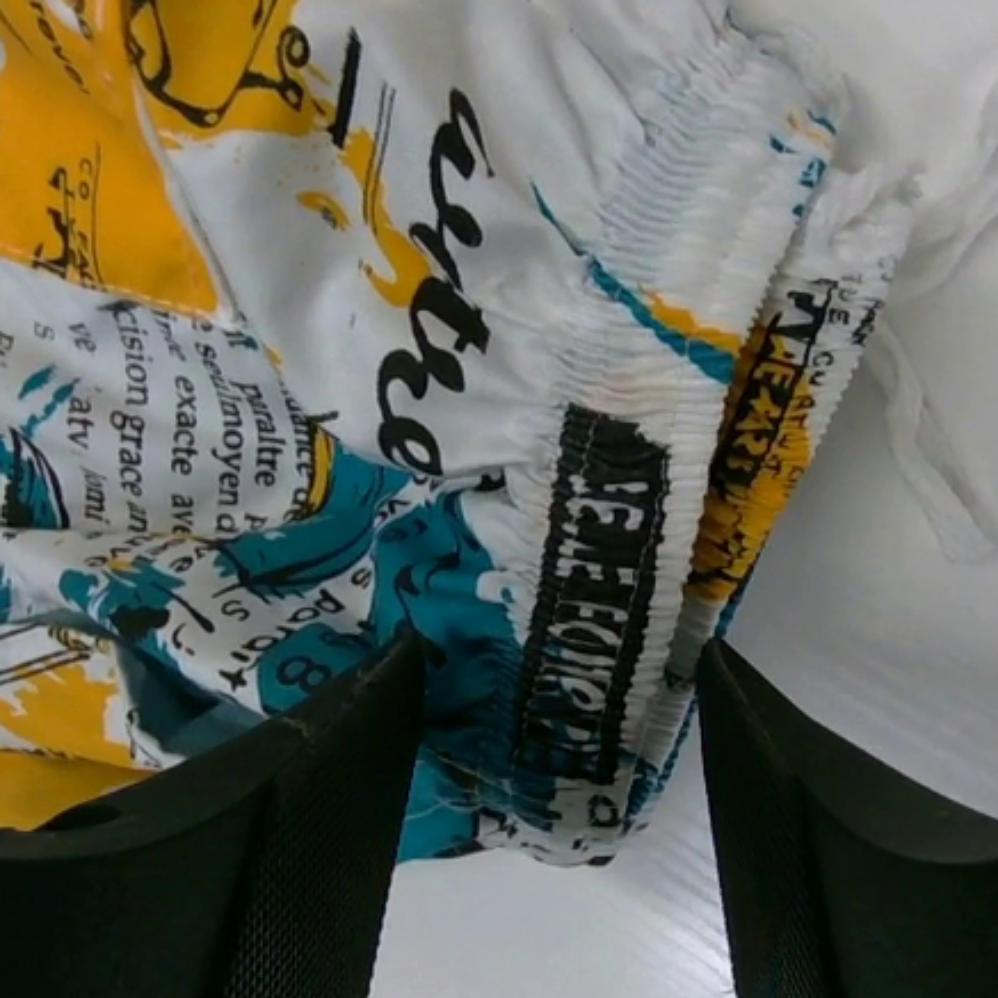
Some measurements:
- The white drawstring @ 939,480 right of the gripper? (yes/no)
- yes
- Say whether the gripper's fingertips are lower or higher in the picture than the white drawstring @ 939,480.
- lower
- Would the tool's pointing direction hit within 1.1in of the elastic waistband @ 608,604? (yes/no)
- yes
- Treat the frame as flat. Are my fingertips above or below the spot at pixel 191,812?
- above
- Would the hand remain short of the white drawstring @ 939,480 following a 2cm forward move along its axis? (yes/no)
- yes
